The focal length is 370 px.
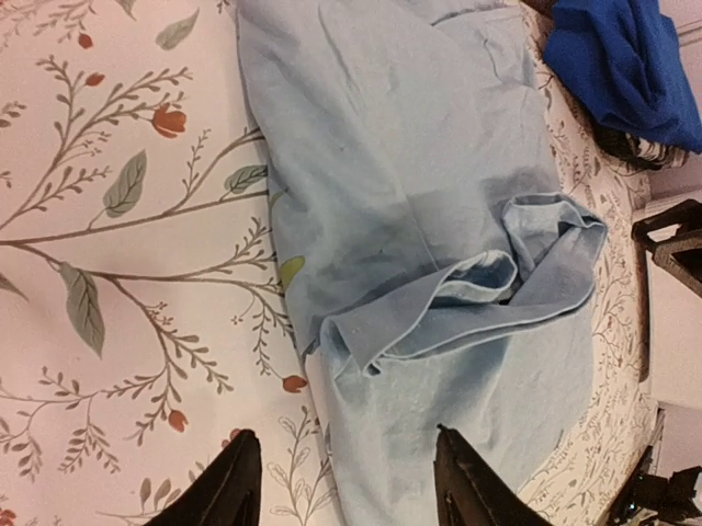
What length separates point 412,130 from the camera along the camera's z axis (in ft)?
0.692

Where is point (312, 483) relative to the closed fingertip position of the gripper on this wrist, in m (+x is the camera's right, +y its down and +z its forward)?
(-0.019, 0.065, 0.075)

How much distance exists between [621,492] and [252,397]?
25.53 inches

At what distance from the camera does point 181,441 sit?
13.9 cm

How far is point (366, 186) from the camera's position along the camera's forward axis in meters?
0.182

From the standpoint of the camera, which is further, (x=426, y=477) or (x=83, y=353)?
(x=426, y=477)

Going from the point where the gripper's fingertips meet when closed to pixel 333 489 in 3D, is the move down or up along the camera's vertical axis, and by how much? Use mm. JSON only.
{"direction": "down", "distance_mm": 72}

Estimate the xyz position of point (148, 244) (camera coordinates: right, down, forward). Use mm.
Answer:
(-82, -5, 140)

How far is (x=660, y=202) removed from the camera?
1.267 feet

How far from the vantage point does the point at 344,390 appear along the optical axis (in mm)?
159

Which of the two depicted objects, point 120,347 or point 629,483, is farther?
point 629,483

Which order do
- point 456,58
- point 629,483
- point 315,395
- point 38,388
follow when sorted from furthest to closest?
1. point 629,483
2. point 456,58
3. point 315,395
4. point 38,388

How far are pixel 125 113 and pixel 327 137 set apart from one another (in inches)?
3.66

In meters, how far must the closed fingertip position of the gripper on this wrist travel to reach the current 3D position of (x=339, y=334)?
0.060

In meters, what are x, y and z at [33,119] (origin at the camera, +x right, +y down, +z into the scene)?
(-0.135, -0.059, 0.114)

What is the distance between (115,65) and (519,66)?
0.321m

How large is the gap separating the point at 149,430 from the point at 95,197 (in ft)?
0.329

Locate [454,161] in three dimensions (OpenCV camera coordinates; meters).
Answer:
(0.068, -0.061, 0.226)

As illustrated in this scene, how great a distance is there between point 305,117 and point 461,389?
0.160 meters

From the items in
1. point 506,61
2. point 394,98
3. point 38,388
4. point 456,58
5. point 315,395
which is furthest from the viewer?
point 506,61

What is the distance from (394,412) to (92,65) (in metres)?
0.221

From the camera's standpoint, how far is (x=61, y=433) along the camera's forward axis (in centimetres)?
11.3

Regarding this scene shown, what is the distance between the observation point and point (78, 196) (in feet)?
0.411

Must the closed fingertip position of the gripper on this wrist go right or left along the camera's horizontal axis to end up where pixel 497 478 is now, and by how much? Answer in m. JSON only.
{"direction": "right", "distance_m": 0.032}

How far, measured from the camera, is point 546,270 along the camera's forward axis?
224 mm

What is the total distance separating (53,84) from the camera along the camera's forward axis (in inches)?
4.63

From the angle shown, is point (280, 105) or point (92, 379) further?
point (280, 105)
